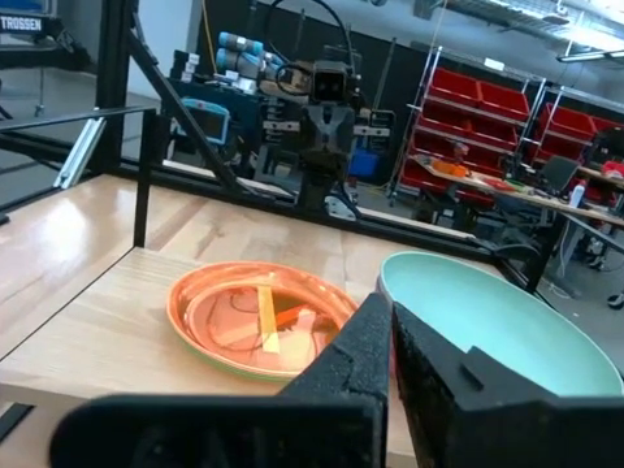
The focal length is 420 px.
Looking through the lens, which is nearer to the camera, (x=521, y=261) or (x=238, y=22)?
(x=521, y=261)

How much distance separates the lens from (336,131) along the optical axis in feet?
1.837

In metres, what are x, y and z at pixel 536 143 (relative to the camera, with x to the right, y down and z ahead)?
(1.949, -0.785, 3.528)

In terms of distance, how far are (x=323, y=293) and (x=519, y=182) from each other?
10.871 ft

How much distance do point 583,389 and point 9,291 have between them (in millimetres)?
472

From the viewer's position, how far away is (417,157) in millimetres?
3267

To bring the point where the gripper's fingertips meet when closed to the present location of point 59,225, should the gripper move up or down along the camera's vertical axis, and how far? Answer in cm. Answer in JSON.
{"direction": "up", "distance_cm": 2.9}

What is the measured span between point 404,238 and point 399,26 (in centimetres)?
392.8

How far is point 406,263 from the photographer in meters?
0.379

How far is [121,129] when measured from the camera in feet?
2.350

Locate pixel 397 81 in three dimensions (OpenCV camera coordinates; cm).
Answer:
(76.2, -135.6, 371.3)

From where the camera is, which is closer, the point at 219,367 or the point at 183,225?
the point at 219,367

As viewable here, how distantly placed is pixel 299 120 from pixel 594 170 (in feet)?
11.889

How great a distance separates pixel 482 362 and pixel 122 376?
0.244m

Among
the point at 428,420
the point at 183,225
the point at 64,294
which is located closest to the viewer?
the point at 428,420

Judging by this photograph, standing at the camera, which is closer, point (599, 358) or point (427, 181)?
point (599, 358)

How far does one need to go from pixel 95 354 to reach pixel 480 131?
12.323ft

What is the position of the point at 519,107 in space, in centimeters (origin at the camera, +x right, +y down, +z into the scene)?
(177.1, -108.2, 347.9)

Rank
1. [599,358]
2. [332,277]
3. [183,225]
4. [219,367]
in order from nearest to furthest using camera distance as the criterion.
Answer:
[219,367], [599,358], [332,277], [183,225]

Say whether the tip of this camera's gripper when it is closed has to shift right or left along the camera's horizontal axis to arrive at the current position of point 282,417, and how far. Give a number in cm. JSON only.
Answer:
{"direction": "left", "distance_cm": 2.1}

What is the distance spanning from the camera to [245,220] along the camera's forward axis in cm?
68.0

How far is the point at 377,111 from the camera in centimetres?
57.9

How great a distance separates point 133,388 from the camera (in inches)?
9.84

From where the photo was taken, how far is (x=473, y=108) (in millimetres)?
3462

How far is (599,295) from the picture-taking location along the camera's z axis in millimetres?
3212

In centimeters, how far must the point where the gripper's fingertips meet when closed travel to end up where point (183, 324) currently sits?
22.4

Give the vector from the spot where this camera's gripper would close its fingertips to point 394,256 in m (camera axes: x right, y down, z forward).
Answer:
(0.053, 0.000, 0.252)
